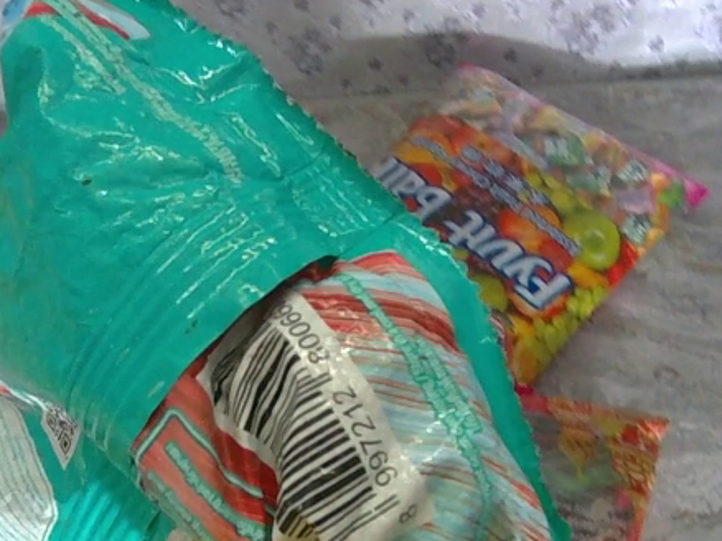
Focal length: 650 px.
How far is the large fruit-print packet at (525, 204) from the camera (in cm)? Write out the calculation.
Real span ≈ 17.7 cm
Edges: (431, 116), (614, 287)
Span in the image = sqrt((614 - 431)^2 + (287 - 116)^2) = 250 px
Distance = focal length * real span / span in the image = 650 * 17.7 / 250 = 46.0 cm
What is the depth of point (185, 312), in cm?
7.3
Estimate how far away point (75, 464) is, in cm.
10.8
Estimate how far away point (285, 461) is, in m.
0.069
